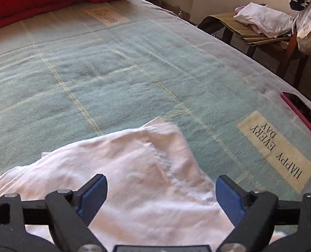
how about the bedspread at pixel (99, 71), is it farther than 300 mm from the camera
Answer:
Yes.
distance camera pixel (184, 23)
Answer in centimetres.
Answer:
72.3 cm.
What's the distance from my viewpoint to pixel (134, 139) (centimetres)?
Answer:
31.6 cm.
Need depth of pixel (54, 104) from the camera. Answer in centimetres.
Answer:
37.9 cm.
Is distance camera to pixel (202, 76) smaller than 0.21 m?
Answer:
No.
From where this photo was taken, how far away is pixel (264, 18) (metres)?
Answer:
1.026 m.
